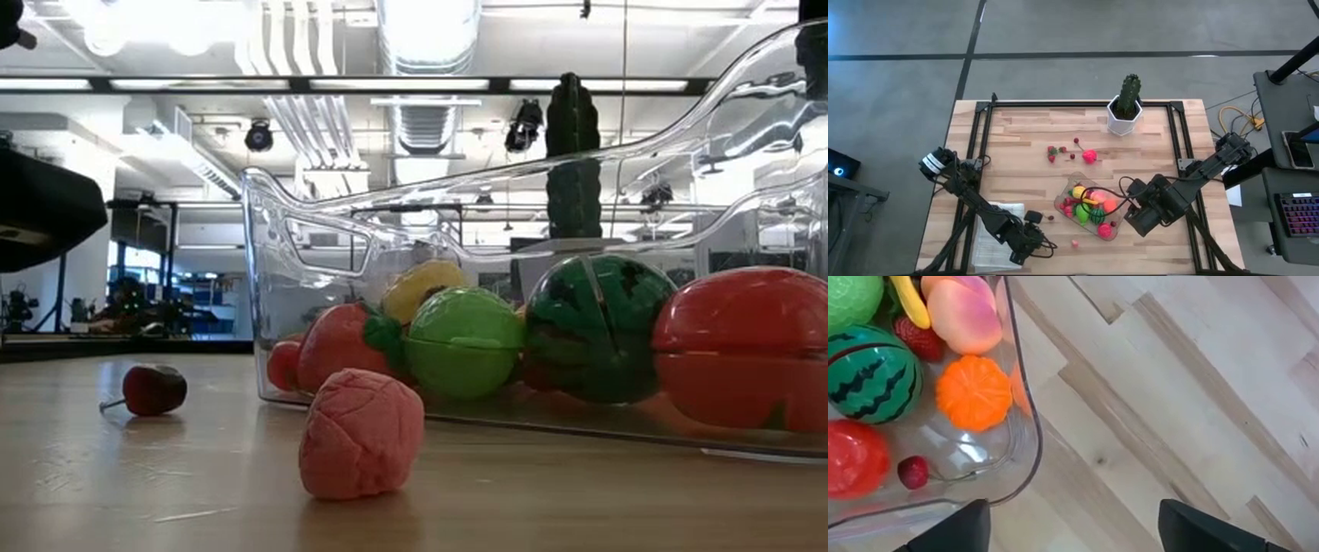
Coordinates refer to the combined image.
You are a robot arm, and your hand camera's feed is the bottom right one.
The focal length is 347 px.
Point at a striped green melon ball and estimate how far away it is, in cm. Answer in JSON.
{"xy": [867, 373], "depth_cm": 19.7}
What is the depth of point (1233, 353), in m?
0.28
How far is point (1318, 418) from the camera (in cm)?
29.1
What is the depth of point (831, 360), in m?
0.20
